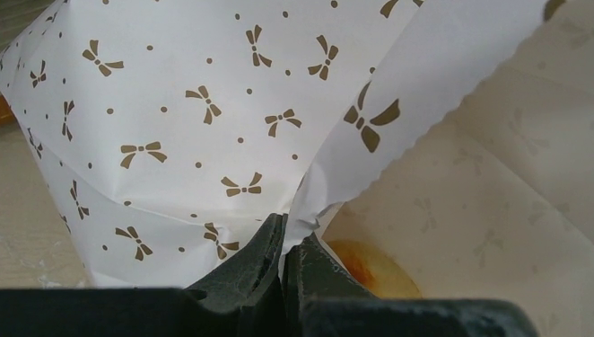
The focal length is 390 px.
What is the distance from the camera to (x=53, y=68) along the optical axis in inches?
7.86

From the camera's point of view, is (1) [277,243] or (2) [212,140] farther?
(2) [212,140]

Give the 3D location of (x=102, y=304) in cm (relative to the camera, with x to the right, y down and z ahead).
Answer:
(-1.6, 1.1, 3.3)

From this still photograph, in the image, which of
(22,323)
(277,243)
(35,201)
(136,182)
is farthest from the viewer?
(35,201)

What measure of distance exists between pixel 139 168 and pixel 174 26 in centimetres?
7.4

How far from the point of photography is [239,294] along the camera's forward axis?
75mm

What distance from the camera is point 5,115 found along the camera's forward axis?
30.8 centimetres

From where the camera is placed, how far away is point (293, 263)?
0.095 meters

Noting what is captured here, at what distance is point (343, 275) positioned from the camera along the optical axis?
0.083m

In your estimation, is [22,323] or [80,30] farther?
[80,30]

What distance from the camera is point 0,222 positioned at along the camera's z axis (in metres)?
0.319

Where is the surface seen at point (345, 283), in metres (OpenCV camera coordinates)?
(0.011, 0.025, 0.083)

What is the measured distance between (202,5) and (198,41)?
18mm

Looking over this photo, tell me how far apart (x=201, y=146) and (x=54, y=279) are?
0.217m

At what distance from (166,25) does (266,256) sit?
0.148 metres

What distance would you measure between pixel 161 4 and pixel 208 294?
169 millimetres

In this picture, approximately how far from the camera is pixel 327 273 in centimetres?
8.8

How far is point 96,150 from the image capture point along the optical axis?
18.7 centimetres

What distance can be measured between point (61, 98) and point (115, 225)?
2.81 inches

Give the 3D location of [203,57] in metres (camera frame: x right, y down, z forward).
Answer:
(-0.049, -0.058, 0.200)

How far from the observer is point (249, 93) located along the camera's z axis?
0.204m

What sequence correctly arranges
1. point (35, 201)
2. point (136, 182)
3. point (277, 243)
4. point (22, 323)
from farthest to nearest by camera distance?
point (35, 201), point (136, 182), point (277, 243), point (22, 323)

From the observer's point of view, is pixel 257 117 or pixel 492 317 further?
pixel 257 117
